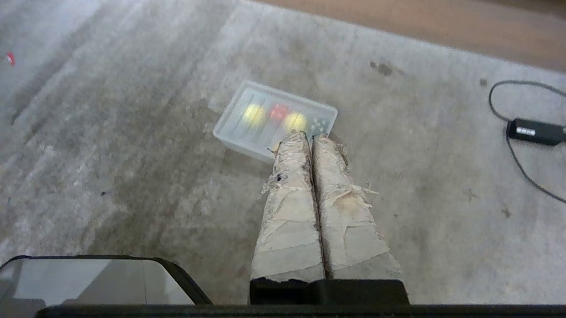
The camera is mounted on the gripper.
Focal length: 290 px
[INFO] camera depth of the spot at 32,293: 406 millimeters
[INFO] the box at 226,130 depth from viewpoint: 730 millimeters
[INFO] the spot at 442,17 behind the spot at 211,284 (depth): 310 millimeters
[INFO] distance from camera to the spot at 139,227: 684 millimeters
